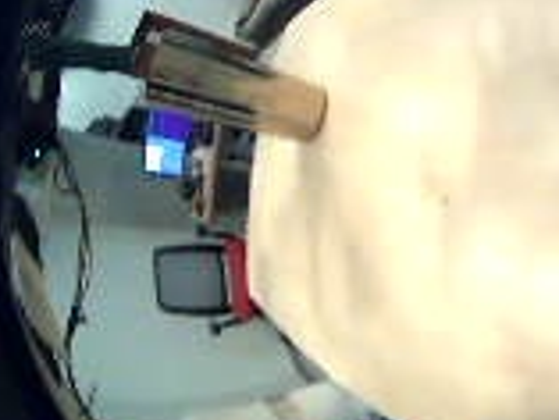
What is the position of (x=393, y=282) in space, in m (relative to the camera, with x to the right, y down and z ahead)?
(0.118, 0.085, 0.291)

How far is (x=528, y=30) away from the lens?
0.13m

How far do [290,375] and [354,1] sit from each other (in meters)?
2.44

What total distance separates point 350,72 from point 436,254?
313mm

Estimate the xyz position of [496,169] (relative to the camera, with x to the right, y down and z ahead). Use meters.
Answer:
(0.170, -0.031, 0.169)

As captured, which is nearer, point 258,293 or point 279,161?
point 279,161

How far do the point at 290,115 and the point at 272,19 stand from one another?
3.19m

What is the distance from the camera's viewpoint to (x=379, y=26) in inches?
13.55

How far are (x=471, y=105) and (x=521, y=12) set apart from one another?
112 mm

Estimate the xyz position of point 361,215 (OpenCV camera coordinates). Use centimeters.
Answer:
(10.1, 0.8, 34.6)

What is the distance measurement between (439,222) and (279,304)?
46.3 cm

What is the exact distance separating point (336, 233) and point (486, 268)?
0.24 meters

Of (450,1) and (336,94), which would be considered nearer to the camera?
(450,1)

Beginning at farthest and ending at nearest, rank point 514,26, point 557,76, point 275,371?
point 275,371, point 514,26, point 557,76

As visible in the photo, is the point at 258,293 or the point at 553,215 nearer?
the point at 553,215

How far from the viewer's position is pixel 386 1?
337 millimetres

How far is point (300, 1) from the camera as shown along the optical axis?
2522 millimetres

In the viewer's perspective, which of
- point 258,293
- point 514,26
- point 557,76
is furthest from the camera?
point 258,293

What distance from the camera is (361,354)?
35.8cm

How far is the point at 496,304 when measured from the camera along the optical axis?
0.17 m

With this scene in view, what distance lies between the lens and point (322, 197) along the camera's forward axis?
1.447 feet

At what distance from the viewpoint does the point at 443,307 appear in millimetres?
226

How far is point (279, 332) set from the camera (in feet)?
8.06
